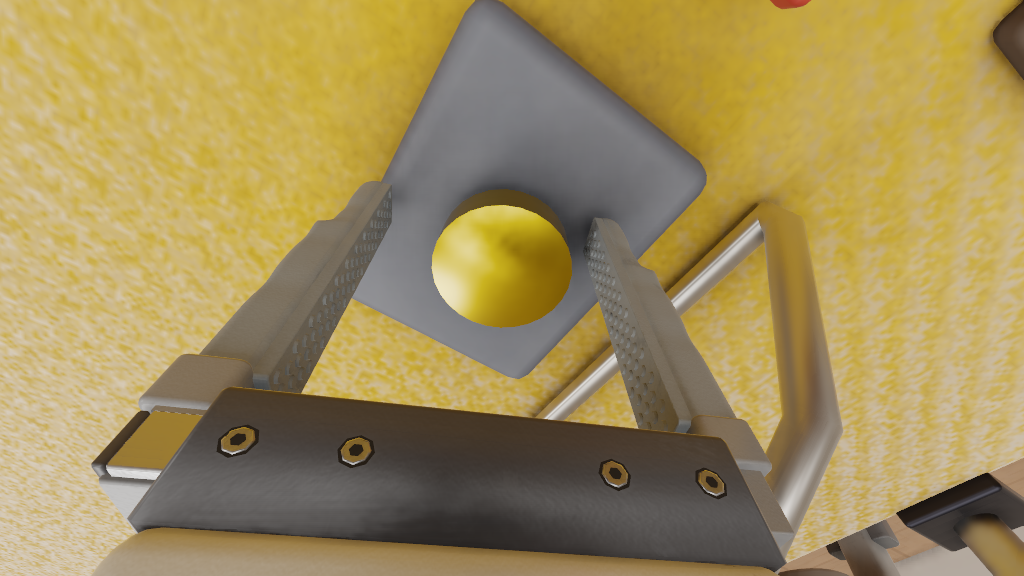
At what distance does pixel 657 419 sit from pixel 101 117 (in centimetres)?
26.1

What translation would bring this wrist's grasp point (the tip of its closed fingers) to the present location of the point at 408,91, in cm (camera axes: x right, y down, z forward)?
(-3.7, -5.6, 0.8)

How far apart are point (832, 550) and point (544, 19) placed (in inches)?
32.12

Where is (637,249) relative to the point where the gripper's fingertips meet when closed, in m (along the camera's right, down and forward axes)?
(0.065, 0.011, 0.019)

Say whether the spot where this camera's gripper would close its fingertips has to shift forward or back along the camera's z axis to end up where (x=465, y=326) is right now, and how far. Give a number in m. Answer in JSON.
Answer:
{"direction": "forward", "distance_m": 0.044}

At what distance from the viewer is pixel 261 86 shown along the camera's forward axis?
174mm

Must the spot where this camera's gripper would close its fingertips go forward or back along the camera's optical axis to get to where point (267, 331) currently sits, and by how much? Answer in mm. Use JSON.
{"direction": "back", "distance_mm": 83}

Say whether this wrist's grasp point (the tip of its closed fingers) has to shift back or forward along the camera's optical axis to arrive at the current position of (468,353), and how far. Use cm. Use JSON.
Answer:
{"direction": "forward", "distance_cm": 5.5}

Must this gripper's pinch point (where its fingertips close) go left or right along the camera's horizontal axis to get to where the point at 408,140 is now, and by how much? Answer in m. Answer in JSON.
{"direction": "left", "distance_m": 0.034}

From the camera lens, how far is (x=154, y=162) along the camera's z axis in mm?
193

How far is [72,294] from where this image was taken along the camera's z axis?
9.28 inches

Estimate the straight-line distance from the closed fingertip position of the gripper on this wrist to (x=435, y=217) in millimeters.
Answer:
29

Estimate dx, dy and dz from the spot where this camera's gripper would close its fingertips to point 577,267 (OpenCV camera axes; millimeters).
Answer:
(39, 19, 24)

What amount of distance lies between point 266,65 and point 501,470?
0.634 feet

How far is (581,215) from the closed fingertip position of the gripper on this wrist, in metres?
0.040

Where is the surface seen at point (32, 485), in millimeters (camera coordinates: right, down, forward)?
(-411, 169, 345)

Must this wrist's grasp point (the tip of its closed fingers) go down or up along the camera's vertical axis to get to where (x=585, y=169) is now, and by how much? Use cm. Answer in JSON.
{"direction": "up", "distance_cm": 2.0}

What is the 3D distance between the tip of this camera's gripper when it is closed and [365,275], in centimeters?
7.3

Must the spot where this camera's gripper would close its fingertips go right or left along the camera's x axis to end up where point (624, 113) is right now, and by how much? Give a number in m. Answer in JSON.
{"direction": "right", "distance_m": 0.052}

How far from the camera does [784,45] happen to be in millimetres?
161
